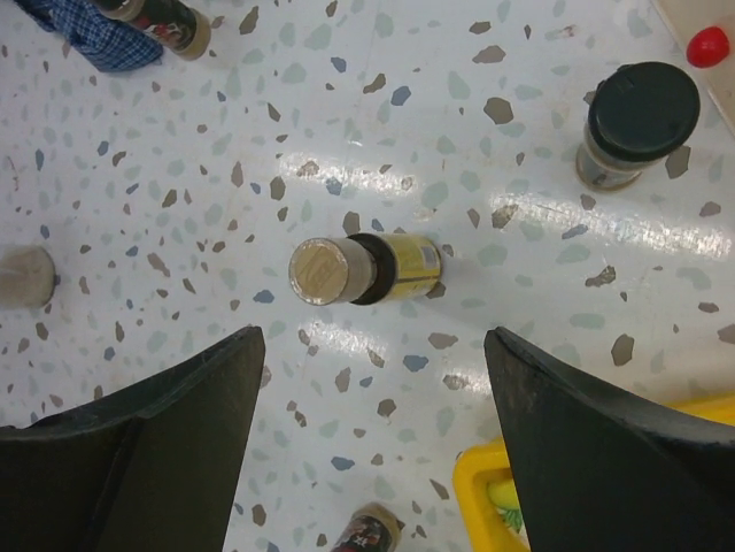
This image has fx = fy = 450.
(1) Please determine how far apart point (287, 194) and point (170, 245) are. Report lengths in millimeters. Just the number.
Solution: 127
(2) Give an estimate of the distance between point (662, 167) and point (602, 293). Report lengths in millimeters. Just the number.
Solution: 84
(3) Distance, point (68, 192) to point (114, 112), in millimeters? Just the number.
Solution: 96
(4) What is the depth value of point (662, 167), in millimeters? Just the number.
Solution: 272
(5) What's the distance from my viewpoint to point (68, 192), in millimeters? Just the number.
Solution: 443
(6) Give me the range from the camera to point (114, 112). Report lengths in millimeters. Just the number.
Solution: 418
